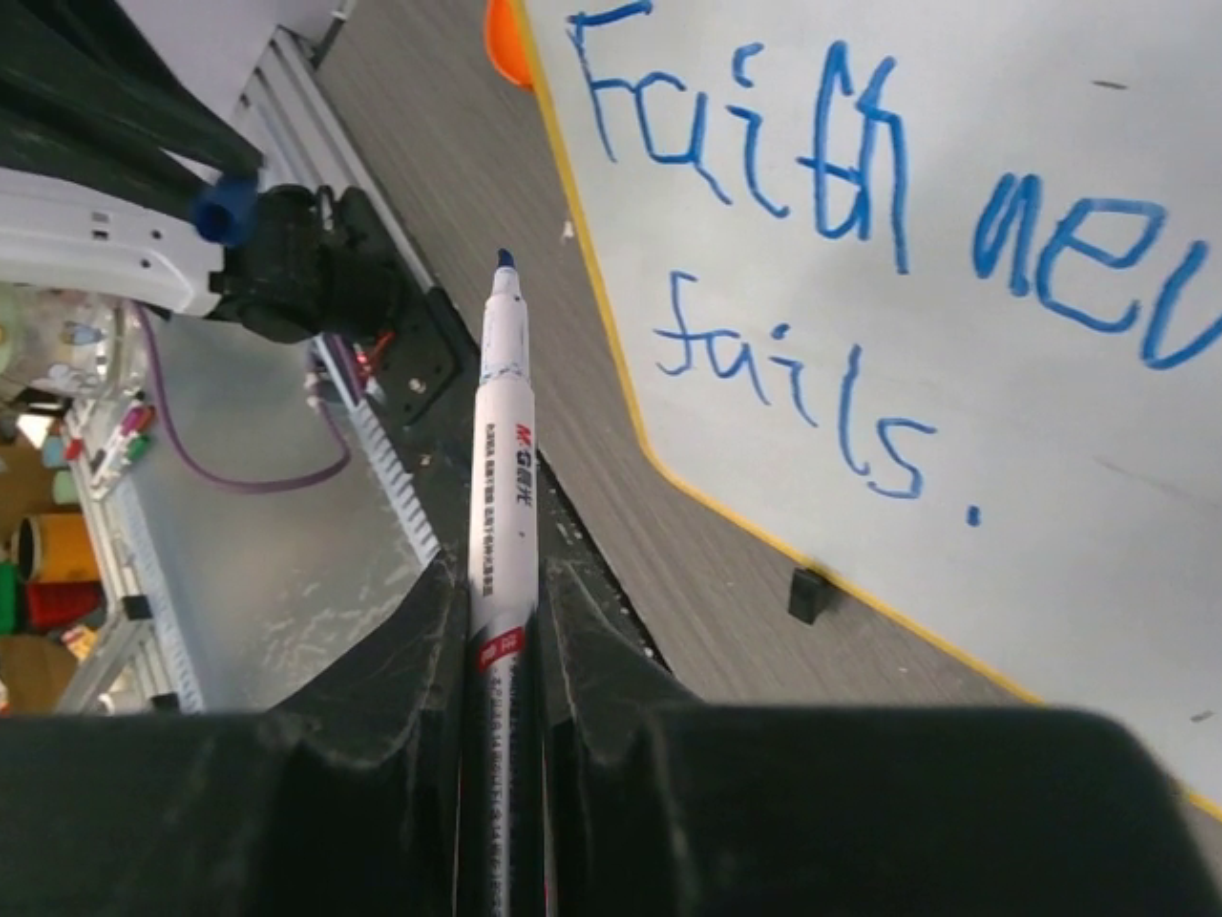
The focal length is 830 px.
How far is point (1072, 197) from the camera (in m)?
0.172
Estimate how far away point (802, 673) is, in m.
0.408
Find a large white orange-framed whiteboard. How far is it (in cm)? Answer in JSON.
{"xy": [957, 218], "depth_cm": 19.6}
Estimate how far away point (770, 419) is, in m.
0.322
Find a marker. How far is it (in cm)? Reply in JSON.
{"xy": [501, 801], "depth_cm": 10.1}
